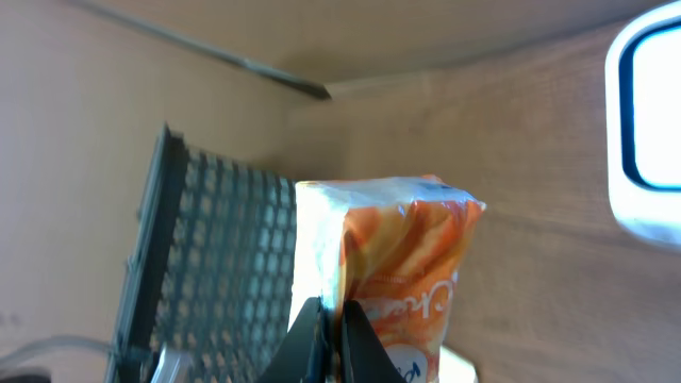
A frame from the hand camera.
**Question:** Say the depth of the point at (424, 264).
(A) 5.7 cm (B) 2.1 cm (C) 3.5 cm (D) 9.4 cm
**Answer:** D

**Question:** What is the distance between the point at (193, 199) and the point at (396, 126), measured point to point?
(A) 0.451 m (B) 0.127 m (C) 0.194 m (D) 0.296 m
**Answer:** D

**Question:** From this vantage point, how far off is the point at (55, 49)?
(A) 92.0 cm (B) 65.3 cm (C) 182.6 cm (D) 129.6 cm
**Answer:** B

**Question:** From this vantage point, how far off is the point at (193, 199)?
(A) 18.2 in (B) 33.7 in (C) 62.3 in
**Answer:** A

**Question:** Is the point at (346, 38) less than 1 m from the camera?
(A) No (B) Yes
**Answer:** B

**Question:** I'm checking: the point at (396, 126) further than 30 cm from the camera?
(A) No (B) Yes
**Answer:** B

